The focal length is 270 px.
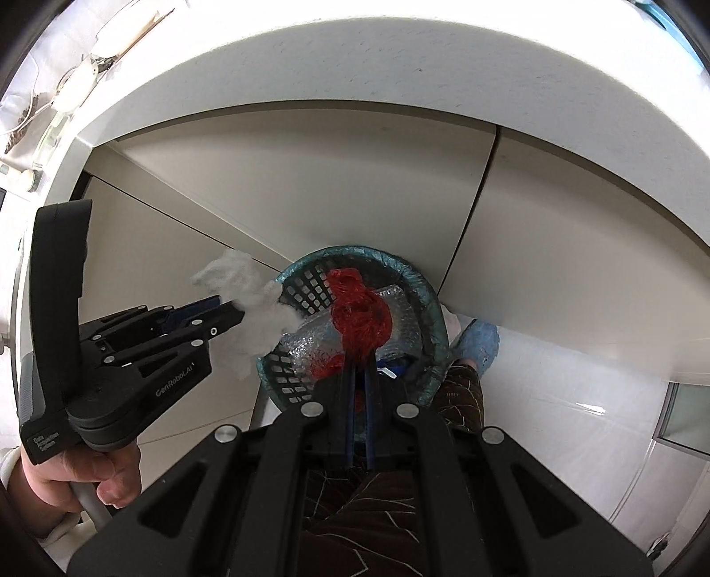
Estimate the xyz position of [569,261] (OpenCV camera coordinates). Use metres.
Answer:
(0.172, -0.023, 0.178)

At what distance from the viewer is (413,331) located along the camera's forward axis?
1.405 ft

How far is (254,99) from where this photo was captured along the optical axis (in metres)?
0.095

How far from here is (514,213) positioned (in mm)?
154

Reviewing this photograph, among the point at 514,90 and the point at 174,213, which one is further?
the point at 174,213

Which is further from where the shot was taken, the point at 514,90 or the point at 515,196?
the point at 515,196

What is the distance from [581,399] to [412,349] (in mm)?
726

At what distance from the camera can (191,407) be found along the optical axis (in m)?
0.534

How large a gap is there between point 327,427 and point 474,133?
0.132 metres

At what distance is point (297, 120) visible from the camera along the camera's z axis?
0.134 m

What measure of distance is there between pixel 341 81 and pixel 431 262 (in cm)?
29.2

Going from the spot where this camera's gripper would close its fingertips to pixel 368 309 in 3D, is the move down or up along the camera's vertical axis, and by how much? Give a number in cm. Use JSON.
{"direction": "up", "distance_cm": 2.7}

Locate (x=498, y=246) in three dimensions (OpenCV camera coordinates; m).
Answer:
(0.119, -0.037, 0.215)

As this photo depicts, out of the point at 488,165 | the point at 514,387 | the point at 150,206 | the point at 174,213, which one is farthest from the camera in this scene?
the point at 514,387

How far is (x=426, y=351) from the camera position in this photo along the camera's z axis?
1.221 feet

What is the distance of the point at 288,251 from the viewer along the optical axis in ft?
2.109

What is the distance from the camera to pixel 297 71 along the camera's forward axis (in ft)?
0.244

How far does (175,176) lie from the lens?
294mm

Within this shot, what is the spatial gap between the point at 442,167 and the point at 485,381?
773 millimetres

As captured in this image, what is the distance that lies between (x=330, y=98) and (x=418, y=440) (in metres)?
0.120

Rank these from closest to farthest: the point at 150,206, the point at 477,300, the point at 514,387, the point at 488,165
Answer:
the point at 488,165
the point at 150,206
the point at 477,300
the point at 514,387

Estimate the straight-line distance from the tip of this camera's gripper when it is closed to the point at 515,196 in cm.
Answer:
12.8

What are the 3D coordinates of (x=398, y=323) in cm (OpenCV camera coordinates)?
(6.0, 5.5, 43.2)

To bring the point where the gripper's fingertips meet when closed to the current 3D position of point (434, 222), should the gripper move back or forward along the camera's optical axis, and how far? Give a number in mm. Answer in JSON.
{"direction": "forward", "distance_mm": 93}

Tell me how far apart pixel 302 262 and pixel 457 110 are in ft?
1.135

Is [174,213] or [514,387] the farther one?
[514,387]

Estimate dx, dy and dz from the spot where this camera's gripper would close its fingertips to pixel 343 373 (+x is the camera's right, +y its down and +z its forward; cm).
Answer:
(-0.8, -0.4, -2.6)
